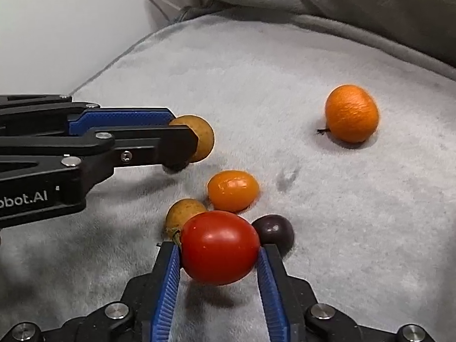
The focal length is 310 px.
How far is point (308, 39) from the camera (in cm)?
28.5
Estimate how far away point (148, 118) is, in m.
0.166
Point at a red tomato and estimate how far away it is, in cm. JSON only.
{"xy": [219, 243], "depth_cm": 11.9}
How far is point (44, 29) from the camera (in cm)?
28.9
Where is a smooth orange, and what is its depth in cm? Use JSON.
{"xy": [351, 111], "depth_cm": 17.2}
